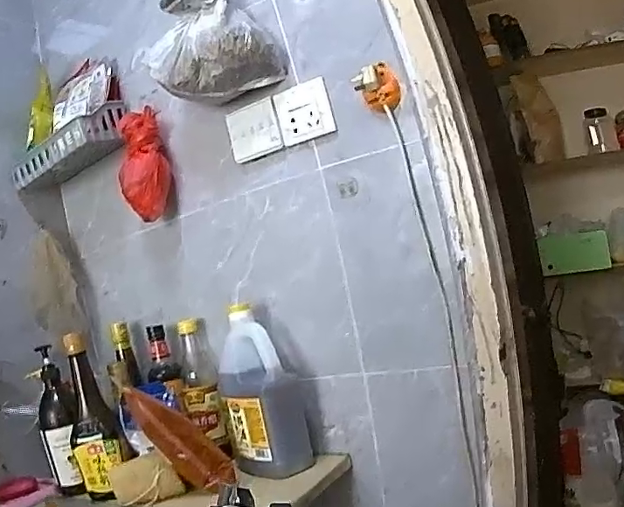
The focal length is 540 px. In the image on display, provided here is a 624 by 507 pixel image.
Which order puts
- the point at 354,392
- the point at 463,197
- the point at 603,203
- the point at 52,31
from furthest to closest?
the point at 603,203, the point at 52,31, the point at 354,392, the point at 463,197

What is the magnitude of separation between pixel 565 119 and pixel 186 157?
1.54m

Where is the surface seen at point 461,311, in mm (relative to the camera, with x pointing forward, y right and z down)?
(681, 195, 69)

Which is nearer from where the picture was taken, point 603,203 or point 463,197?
point 463,197

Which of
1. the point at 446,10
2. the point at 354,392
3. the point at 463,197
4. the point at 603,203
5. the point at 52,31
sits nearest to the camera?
the point at 463,197

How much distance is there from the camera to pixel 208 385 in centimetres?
84.7

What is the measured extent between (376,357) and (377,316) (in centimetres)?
5.9

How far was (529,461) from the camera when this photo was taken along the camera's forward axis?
716 millimetres

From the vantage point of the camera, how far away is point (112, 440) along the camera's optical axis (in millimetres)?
732

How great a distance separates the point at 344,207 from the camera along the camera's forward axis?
74.6 cm

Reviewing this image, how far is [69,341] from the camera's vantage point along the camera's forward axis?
29.63 inches

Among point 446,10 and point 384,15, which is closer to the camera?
point 384,15

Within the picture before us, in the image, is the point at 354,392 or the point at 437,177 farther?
the point at 354,392

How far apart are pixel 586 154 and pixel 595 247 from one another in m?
0.35

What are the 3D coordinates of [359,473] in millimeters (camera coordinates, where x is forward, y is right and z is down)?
(750, 76, 321)

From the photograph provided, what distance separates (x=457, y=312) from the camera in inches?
26.89

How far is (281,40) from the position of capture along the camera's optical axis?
2.540 feet

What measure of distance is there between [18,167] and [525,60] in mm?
1675

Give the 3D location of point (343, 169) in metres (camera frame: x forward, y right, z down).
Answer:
(0.744, 0.044, -0.118)

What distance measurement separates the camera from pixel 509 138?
150.7 cm

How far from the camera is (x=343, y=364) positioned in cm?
75.7

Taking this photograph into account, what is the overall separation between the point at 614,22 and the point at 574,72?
0.28 m

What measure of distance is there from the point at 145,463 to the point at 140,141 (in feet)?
1.69
